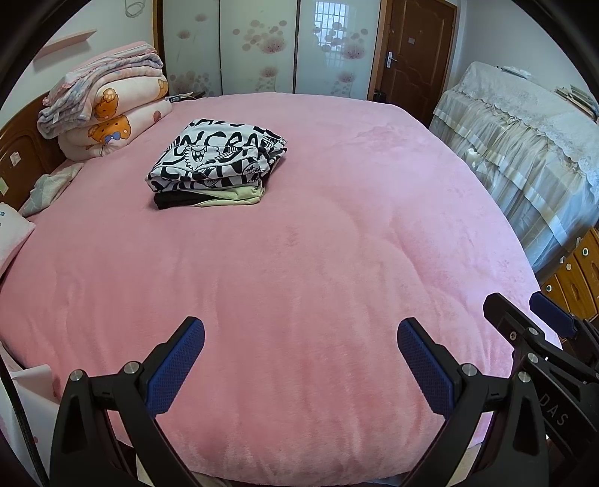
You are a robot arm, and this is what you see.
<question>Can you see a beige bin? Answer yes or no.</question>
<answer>No</answer>
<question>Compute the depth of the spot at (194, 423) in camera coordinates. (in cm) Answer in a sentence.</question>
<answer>The range from the camera to the spot at (194, 423) is 20.8 cm.</answer>
